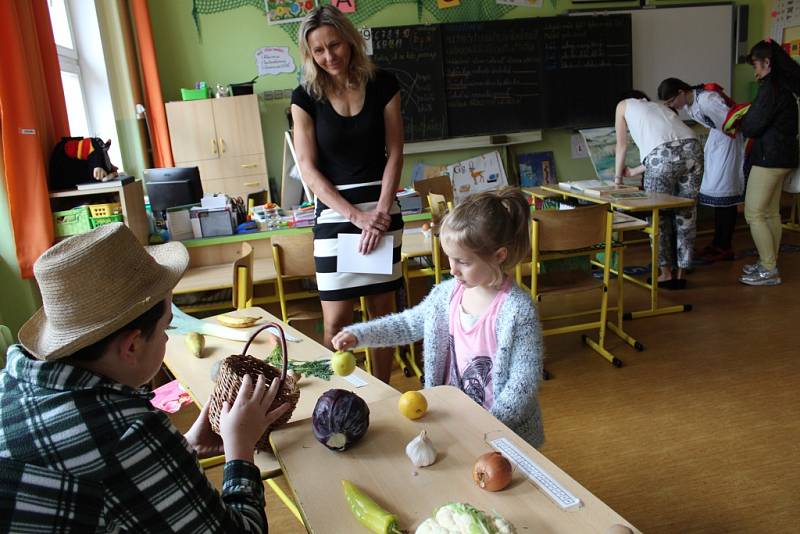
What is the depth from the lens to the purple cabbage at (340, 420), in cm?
115.7
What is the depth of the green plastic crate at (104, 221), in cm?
300.2
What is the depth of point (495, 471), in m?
0.999
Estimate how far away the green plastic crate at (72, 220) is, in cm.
297.7
